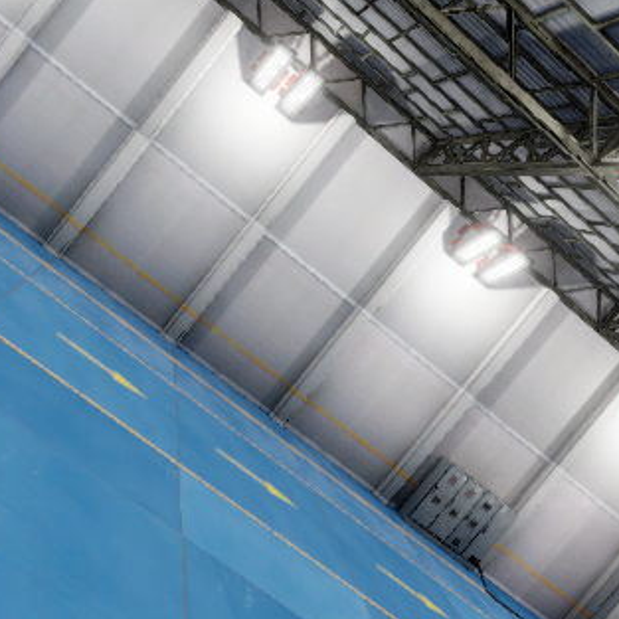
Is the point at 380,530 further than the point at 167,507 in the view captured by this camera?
Yes

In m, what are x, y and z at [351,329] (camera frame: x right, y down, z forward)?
(1.07, 0.50, 18.54)

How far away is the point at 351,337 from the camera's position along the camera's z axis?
18589 millimetres

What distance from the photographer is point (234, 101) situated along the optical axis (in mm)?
16666

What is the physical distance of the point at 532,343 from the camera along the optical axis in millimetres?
20166

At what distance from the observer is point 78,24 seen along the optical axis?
50.3 ft

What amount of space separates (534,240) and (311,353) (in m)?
7.38

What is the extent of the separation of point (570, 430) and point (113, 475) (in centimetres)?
1652

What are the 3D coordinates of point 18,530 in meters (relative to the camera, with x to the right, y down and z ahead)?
(-2.83, 2.13, 5.98)

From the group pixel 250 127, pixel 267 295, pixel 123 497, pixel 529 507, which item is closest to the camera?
pixel 123 497

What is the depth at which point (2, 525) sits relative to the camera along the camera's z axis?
587 cm

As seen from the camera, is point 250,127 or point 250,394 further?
point 250,394

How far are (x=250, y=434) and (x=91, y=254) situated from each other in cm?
647

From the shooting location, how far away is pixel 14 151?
15.6 m

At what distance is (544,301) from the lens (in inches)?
776

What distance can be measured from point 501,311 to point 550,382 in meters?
2.81

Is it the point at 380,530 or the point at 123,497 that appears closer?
the point at 123,497

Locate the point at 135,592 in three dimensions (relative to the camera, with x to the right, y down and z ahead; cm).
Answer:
(-184, 291, 663)

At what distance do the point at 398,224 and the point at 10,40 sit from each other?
11.6 metres

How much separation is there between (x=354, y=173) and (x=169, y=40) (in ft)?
20.4

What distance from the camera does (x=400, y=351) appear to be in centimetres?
1928

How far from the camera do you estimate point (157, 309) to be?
17.4 m

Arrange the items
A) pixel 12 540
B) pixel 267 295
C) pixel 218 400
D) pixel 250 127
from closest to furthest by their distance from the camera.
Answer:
1. pixel 12 540
2. pixel 218 400
3. pixel 250 127
4. pixel 267 295
